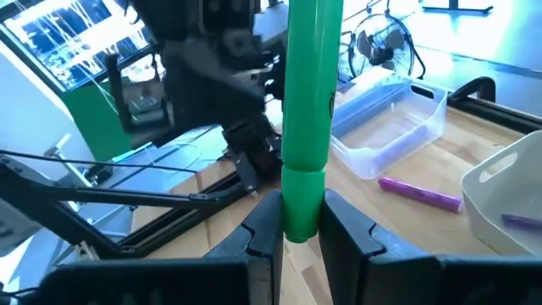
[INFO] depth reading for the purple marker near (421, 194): 1.3 feet
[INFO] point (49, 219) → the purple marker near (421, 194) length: 2.0 feet
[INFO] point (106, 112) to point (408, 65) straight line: 10.1 feet
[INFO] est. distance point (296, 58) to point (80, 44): 11.7 feet
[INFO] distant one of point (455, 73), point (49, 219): point (455, 73)
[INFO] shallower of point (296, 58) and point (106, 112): point (296, 58)
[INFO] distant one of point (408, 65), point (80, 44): point (80, 44)
